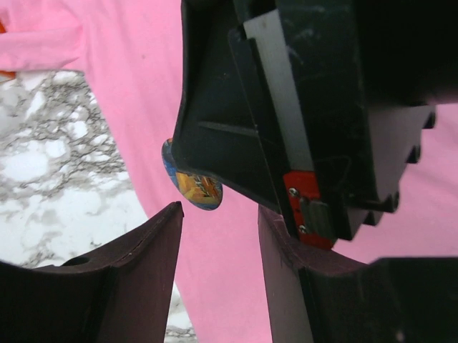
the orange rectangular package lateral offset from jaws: 28.2 cm to the left
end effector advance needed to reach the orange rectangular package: 24.4 cm
